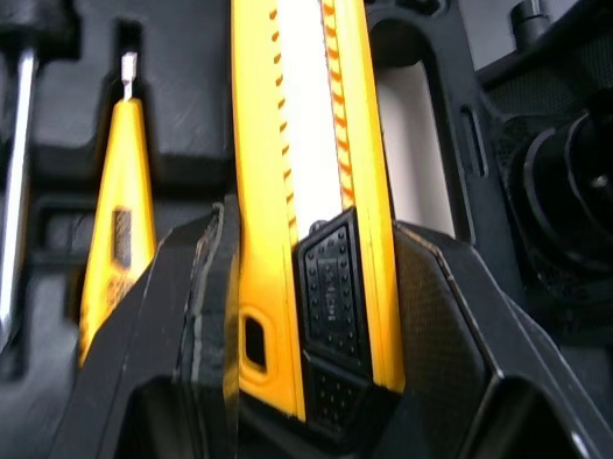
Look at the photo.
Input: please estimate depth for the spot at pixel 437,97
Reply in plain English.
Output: That's 16.0 cm.
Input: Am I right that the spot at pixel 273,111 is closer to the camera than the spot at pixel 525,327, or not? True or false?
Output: False
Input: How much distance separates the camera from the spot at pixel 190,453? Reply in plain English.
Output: The depth is 6.0 cm.
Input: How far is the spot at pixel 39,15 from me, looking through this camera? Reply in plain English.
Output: Estimated at 11.8 cm.
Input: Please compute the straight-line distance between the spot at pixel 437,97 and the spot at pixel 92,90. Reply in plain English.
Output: Somewhere around 11.0 cm.
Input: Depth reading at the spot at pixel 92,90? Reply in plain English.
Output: Looks like 11.6 cm.
